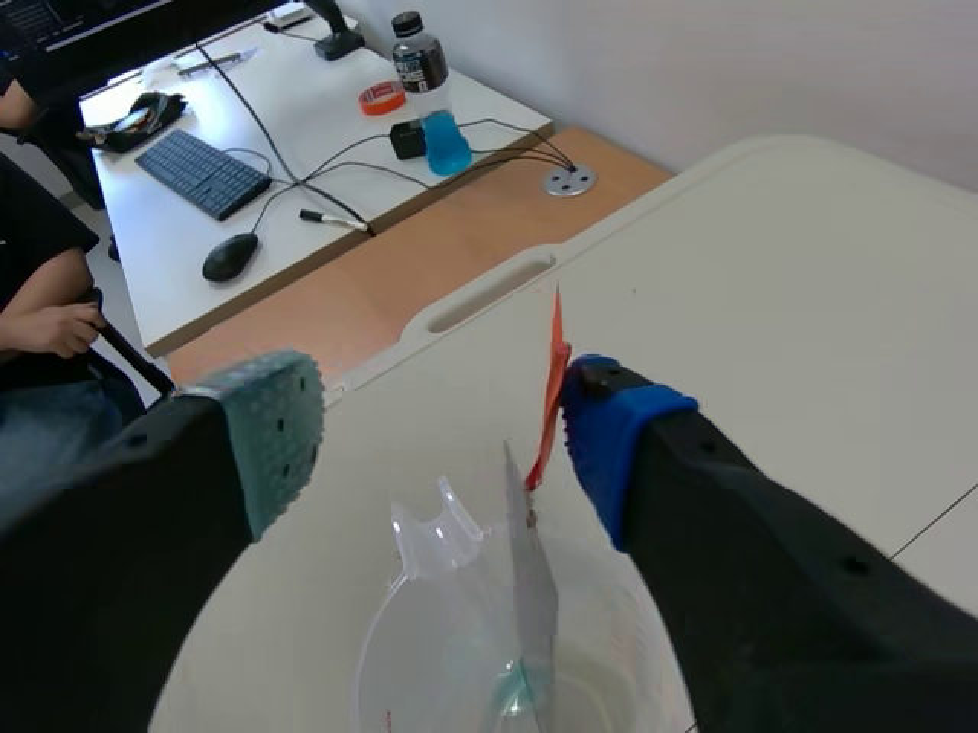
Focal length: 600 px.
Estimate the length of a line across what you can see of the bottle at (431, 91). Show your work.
Physical span ≈ 6.1 cm
Edge pixels: (408, 100), (447, 86)
Span in pixels = √((447 − 408)² + (100 − 86)²) = 41 px
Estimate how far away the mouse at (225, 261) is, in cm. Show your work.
Physical span ≈ 10.0 cm
Edge pixels: (208, 279), (253, 234)
Span in pixels = √((253 − 208)² + (279 − 234)²) = 64 px
Distance from the camera = focal length × physical span / span in pixels = 600 × 10.0 / 64 = 93.8 cm
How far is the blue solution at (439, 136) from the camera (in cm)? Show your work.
Physical span ≈ 9.5 cm
Edge pixels: (428, 115), (457, 172)
Span in pixels = √((457 − 428)² + (172 − 115)²) = 64 px
Distance from the camera = focal length × physical span / span in pixels = 600 × 9.5 / 64 = 89.1 cm
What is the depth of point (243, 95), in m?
1.371
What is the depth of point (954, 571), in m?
0.244
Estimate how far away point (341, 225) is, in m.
0.915
